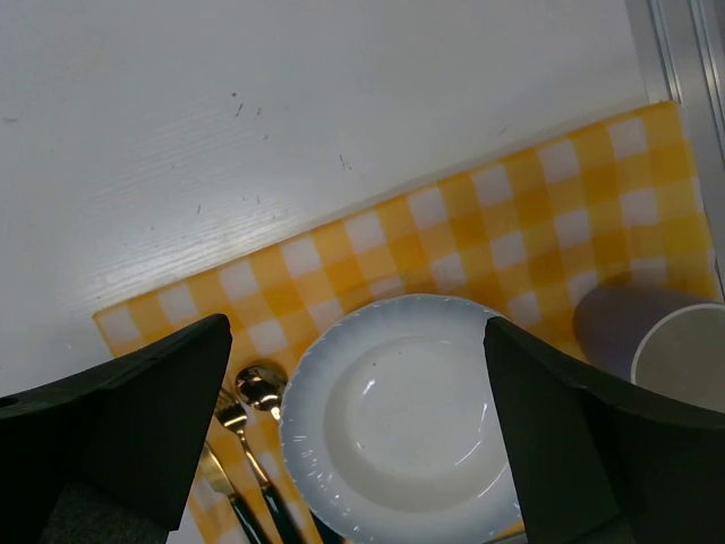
depth at the surface at (373, 275): 332 mm
the surface at (544, 193) distance from lens: 321 mm
the surface at (101, 482) depth estimate: 83 mm
farther target (the surface at (204, 247), the surface at (57, 489)): the surface at (204, 247)
camera range to the surface at (603, 249): 332 mm
the surface at (586, 244) camera distance: 331 mm
3D distance between the surface at (204, 247) and the surface at (57, 489): 284 mm
